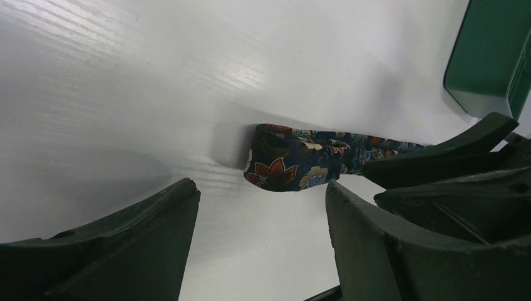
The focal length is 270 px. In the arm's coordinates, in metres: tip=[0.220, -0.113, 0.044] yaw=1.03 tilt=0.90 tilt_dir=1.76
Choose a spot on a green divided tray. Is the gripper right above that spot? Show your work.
Green divided tray: pixel (487, 76)
Going straight down, the gripper lands at: (224, 165)
Offset right in the picture: about 0.412 m
Offset up in the picture: about 0.041 m
Picture right, in the arm's axes = (cos(yaw), sin(yaw)) = (cos(1.03), sin(1.03)) = (0.515, 0.857)
Picture up, in the arm's axes = (-sin(yaw), cos(yaw)) = (-0.857, 0.515)
Move = offset right * picture right + offset up * picture up = 0.412 * (0.515, 0.857) + 0.041 * (-0.857, 0.515) = (0.177, 0.374) m
New position = tip + move = (0.220, -0.113) + (0.177, 0.374) = (0.397, 0.261) m
Length of the move = sqrt(0.177^2 + 0.374^2) = 0.414 m
Lined up (within 0.02 m)? 0.414 >= 0.02, so no
